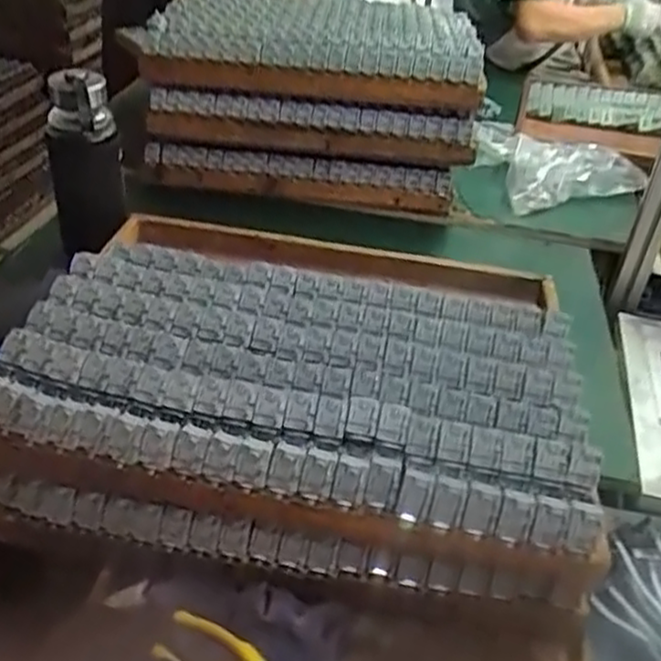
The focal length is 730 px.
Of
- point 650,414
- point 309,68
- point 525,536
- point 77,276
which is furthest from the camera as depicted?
point 309,68

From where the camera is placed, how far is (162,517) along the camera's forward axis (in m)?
0.564

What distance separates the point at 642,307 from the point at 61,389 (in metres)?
0.897

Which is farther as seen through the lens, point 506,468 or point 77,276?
point 77,276

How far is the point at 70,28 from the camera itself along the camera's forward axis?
249.2 cm

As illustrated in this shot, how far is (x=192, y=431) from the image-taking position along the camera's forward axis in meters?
0.527

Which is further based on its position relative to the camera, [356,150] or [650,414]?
[356,150]

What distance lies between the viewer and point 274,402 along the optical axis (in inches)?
21.95

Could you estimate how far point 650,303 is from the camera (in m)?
1.125

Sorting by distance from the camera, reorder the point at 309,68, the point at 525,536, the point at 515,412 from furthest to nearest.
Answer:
the point at 309,68 > the point at 515,412 > the point at 525,536

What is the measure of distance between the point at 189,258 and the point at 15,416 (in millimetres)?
247

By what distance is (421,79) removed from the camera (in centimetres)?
106.8

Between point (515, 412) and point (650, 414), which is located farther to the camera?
point (650, 414)

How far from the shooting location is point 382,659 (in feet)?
1.844

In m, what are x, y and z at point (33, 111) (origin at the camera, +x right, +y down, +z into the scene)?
(-0.968, -0.711, 2.355)

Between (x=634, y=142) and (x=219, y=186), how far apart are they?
86.5 cm

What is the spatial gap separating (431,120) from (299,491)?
0.712 m

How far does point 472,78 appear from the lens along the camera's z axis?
3.472 feet

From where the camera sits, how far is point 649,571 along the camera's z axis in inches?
23.98

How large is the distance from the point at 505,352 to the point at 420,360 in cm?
8.3

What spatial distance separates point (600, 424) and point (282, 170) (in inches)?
23.73

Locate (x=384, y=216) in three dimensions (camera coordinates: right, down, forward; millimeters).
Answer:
(86, -180, 1168)

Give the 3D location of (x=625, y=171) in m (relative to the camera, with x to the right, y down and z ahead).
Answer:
(0.484, -0.260, 1.224)
